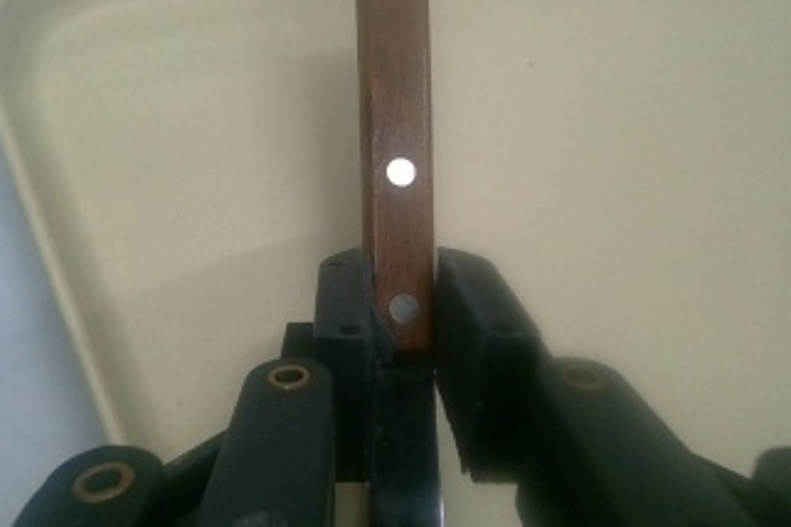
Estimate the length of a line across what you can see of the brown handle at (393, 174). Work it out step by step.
Physical span ≈ 1.2 cm
Edge pixels: (364, 175), (430, 173)
Apparent span = √((430 - 364)² + (175 - 173)²) = 66 px
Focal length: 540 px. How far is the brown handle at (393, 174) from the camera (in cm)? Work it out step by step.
Distance = focal length × physical span / apparent span = 540 × 1.2 / 66 = 9.8 cm
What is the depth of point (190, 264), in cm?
11.9
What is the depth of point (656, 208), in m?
0.164
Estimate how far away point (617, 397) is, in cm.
6.9
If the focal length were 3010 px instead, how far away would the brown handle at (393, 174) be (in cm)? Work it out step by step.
Distance = focal length × physical span / apparent span = 3010 × 1.2 / 66 = 54.7 cm
